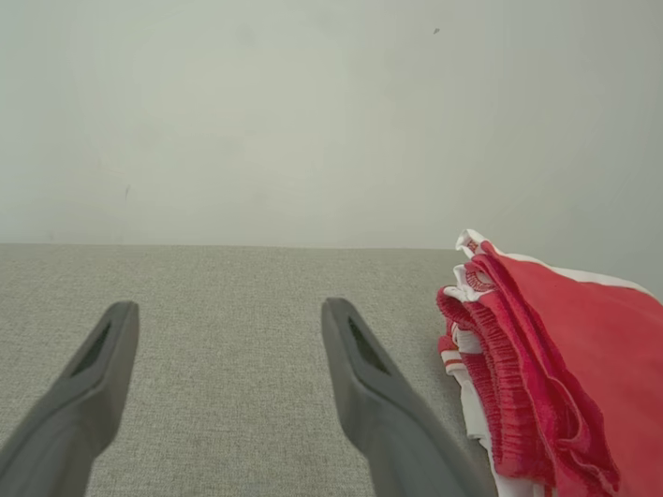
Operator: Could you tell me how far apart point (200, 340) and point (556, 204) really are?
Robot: 0.575 m.
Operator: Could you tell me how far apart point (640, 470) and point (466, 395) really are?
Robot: 0.095 m.
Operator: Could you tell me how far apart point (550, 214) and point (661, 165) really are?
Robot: 0.149 m.
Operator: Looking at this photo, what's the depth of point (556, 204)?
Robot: 0.706 m.
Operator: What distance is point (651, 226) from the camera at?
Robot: 0.741 m.
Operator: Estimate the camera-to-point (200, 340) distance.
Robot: 0.308 m.
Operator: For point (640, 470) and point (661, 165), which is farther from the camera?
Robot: Point (661, 165).
